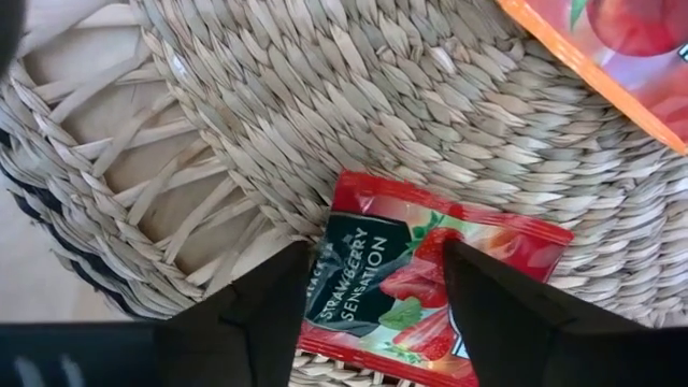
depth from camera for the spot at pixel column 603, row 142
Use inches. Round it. 4 inches
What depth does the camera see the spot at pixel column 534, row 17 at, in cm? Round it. 8 centimetres
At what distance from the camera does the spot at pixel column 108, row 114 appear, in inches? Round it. 4 inches
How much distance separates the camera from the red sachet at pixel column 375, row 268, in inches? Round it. 4 inches
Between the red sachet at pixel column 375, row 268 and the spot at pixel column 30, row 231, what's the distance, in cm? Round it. 11 centimetres
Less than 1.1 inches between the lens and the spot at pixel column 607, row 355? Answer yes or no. No
